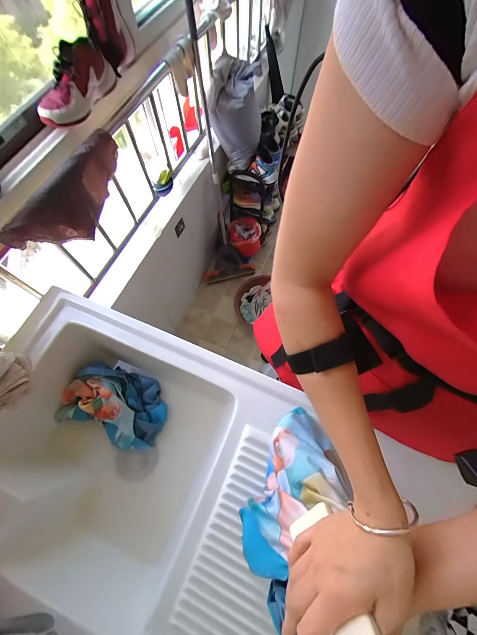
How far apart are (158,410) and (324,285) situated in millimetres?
606

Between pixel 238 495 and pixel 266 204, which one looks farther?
pixel 266 204

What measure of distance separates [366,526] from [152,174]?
1.266 m

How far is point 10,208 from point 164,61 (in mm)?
581

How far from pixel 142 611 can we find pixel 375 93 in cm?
78.1

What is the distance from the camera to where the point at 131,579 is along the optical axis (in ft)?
1.784

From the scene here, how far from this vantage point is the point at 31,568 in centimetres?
50.6

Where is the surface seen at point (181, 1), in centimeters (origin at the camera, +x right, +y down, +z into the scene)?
(-16.4, -91.8, 79.3)

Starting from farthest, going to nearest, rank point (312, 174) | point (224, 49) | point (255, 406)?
point (224, 49)
point (255, 406)
point (312, 174)

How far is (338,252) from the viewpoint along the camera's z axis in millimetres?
239

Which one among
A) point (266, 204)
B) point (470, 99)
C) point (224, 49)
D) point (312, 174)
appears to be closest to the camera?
point (470, 99)

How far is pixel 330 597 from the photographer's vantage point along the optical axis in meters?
0.222

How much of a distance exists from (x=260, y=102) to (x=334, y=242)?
1.612 meters

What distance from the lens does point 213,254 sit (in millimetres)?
1598

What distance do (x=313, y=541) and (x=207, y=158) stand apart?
1279mm

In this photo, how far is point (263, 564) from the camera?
1.118 ft

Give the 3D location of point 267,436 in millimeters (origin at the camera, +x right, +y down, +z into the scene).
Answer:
(58, 235, 538)

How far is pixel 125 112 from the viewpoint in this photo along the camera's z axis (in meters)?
0.729

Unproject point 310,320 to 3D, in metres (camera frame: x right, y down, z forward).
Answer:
(0.068, 0.003, 0.259)

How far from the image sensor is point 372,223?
0.743ft

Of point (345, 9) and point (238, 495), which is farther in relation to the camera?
point (238, 495)

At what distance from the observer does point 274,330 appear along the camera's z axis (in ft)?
2.170

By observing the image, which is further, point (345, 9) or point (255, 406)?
point (255, 406)
